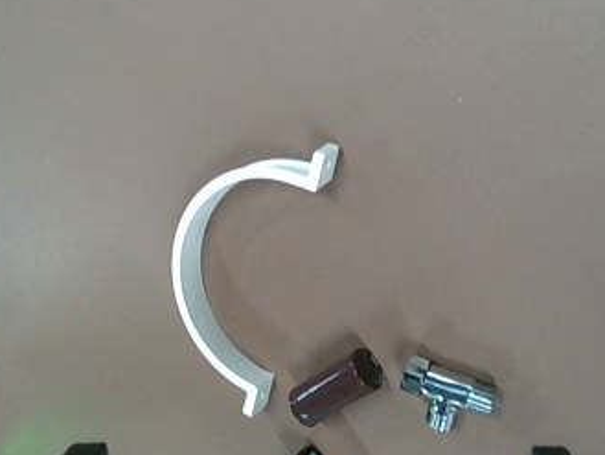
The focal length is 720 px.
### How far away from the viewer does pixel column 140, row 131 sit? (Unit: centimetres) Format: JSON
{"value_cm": 51.7}

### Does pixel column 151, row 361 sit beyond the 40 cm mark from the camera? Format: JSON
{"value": true}

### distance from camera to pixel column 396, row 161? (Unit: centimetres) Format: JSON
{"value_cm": 43.6}

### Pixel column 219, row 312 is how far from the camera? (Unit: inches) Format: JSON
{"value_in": 20.6}

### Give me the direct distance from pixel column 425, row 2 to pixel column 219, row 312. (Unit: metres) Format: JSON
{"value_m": 0.259}

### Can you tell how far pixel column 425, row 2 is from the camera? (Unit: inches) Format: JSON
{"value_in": 16.0}

